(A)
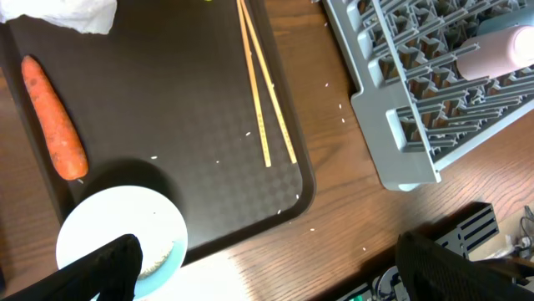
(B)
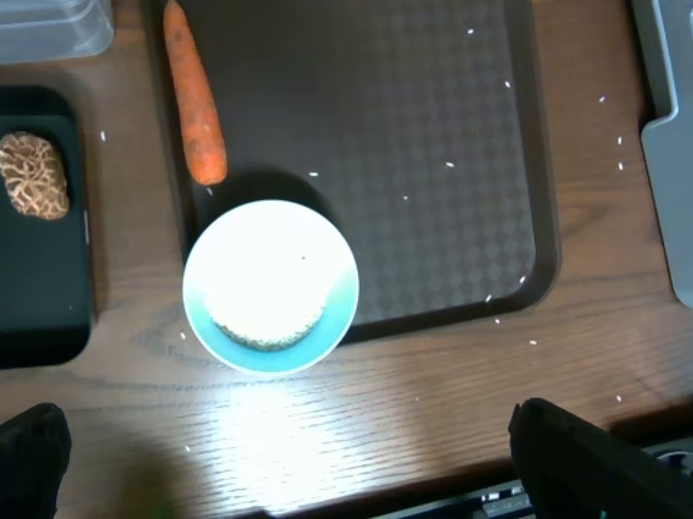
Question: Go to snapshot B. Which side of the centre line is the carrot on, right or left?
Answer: left

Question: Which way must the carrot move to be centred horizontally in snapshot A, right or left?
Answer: right

